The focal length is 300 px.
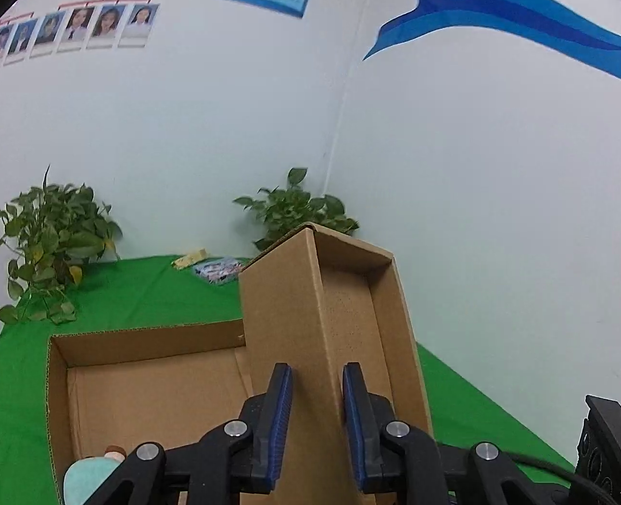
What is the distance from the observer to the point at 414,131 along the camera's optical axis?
0.92 m

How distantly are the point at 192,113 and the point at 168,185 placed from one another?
0.30 meters

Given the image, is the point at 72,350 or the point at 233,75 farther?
the point at 233,75

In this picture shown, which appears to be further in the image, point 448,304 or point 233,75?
point 233,75

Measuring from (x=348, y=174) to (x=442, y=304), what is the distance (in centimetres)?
67.1

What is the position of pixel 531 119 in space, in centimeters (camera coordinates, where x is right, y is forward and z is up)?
(58.2, 57.6, 38.7)

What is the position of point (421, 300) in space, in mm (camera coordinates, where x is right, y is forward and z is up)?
(354, 894, -148)

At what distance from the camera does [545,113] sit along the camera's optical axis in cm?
54.2

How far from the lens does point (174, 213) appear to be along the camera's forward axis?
1.12 m

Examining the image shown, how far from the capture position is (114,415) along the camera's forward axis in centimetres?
30.5

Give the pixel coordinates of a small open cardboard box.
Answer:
(344, 327)

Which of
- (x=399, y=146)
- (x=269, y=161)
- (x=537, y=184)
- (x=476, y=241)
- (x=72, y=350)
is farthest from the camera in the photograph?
(x=269, y=161)

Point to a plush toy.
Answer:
(88,481)

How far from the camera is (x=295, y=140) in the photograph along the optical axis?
1.25 meters

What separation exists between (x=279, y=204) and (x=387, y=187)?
0.43 meters

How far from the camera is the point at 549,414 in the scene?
19.17 inches

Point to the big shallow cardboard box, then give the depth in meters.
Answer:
[145, 385], 0.363 meters

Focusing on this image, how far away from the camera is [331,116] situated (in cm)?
127.4

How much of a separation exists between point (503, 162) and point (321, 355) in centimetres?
80.9

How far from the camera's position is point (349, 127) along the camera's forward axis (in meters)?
1.21
